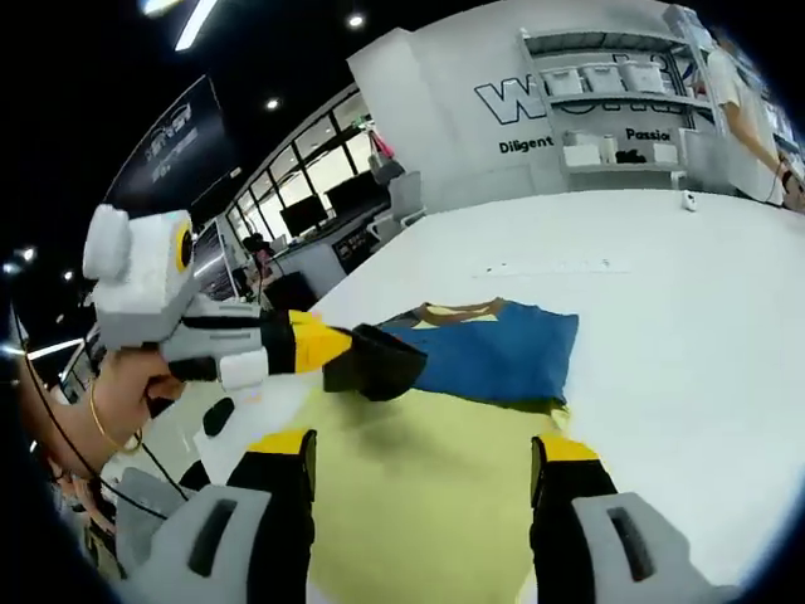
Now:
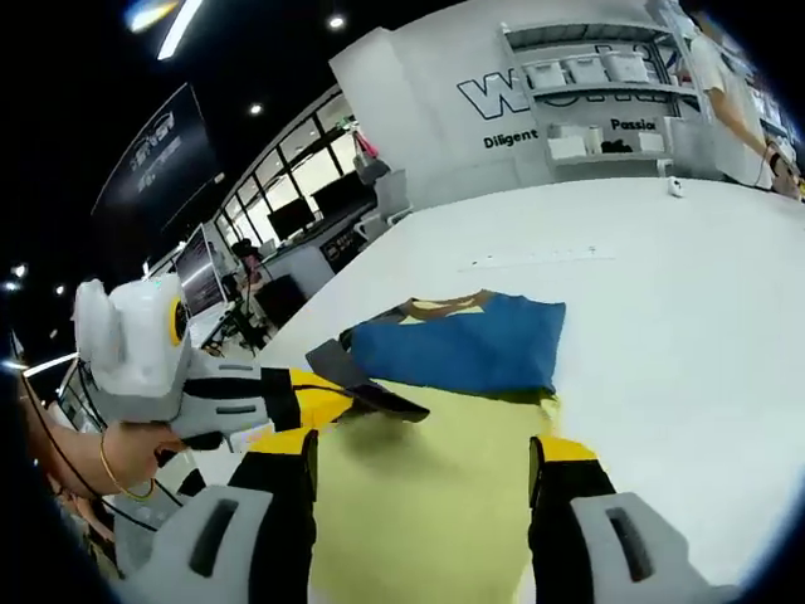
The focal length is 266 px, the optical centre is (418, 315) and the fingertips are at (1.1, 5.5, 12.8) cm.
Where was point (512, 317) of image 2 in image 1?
[525, 327]
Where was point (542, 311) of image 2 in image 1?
[555, 322]
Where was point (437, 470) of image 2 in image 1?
[444, 475]
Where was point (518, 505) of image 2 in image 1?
[522, 511]
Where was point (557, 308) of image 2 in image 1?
[570, 320]
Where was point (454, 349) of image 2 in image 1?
[467, 356]
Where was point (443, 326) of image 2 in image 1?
[457, 332]
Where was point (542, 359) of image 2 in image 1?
[554, 369]
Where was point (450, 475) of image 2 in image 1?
[457, 480]
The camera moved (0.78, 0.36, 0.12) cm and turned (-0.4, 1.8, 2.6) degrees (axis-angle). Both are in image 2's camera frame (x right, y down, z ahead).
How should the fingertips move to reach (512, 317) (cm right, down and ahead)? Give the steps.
In image 1: (525, 327)
Lens distortion: small
Corrected for the turn = (525, 327) rotated by (0.4, -1.8, -2.6) degrees = (516, 320)
Parallax in x = 516 - 512 = 4 px, too small to triangulate
Estimated depth ≈ 32.6 cm
Right of the camera ≈ 12.0 cm
Down from the camera ≈ 0.3 cm
Offset = (right, down, depth) - fingertips = (12.0, 0.3, 32.6) - (1.1, 5.5, 12.8) = (10.9, -5.2, 19.8) cm
Between the fingers? no
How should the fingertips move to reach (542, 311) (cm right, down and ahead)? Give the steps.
In image 1: (555, 322)
Lens distortion: small
Corrected for the turn = (555, 322) rotated by (0.4, -1.8, -2.6) degrees = (545, 314)
Parallax in x = 545 - 542 = 3 px, too small to triangulate
Estimated depth ≈ 31.0 cm
Right of the camera ≈ 15.7 cm
Down from the camera ≈ -0.5 cm
Offset = (right, down, depth) - fingertips = (15.7, -0.5, 31.0) - (1.1, 5.5, 12.8) = (14.6, -6.0, 18.2) cm
Between the fingers? no
